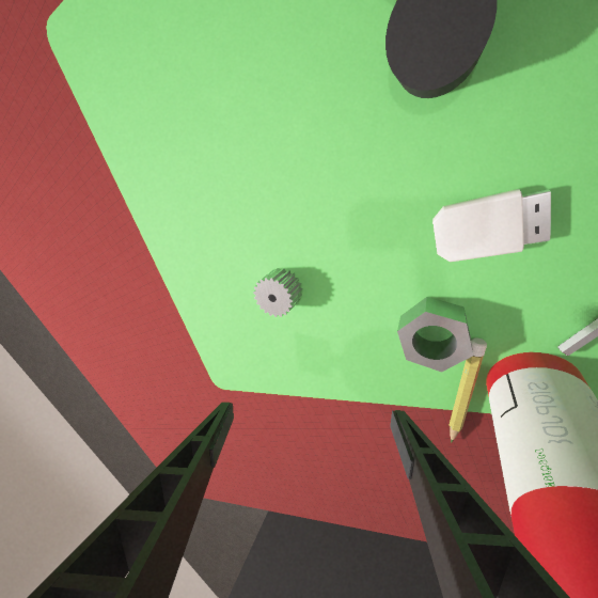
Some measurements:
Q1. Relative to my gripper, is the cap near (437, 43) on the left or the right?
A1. right

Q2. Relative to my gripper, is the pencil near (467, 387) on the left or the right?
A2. right

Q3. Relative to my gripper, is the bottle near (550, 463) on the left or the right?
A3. right

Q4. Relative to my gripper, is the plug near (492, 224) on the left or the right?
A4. right

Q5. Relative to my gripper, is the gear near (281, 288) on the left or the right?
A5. left

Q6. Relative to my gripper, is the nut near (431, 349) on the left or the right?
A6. right

